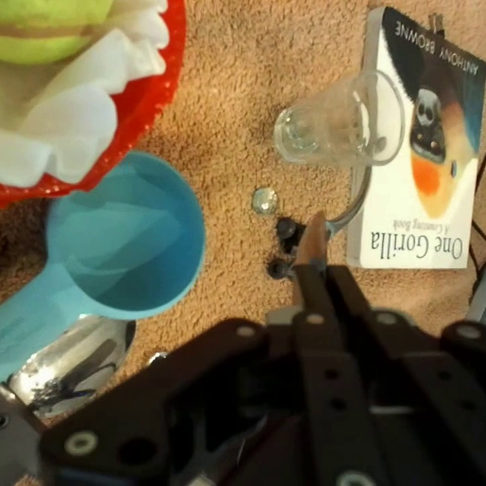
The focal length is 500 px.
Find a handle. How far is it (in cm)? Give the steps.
Location: (28, 321)
Edge pixels: (8, 300), (45, 345)
Span in the image = sqrt((45 - 8)^2 + (345 - 300)^2) = 58 px
Actual span ≈ 2.1 cm
Distance from the camera = focal length * actual span / span in the image = 500 * 2.1 / 58 = 18.1 cm
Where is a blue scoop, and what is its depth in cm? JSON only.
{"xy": [125, 228], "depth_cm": 23.4}
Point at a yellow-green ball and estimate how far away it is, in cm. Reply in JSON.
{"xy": [23, 31], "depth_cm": 15.9}
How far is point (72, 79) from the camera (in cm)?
16.9
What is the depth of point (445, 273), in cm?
44.3
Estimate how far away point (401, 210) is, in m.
0.376
